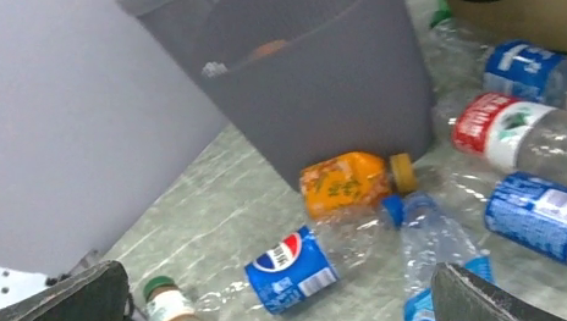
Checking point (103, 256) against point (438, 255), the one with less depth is point (438, 255).
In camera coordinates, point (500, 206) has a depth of 42cm.
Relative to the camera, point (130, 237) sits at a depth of 80cm.
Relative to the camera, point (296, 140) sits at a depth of 57cm.
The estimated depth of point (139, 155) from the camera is 82cm.
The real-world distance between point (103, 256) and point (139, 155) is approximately 16cm.
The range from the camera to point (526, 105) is 48cm.
